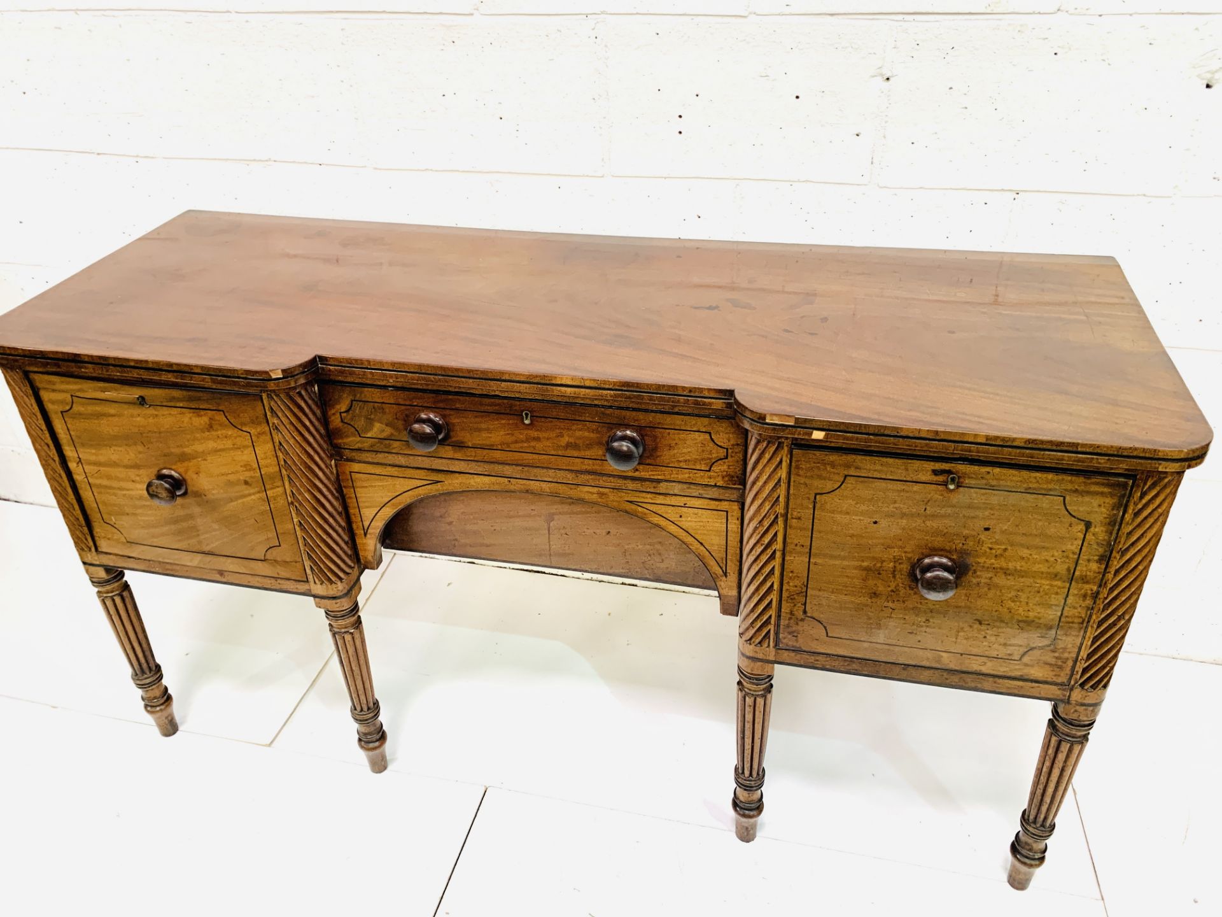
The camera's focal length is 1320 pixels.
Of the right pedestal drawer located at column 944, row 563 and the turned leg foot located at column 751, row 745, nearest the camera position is the right pedestal drawer.
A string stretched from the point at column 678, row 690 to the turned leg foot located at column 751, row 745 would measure 51 cm.
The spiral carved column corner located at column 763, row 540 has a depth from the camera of 216 cm.
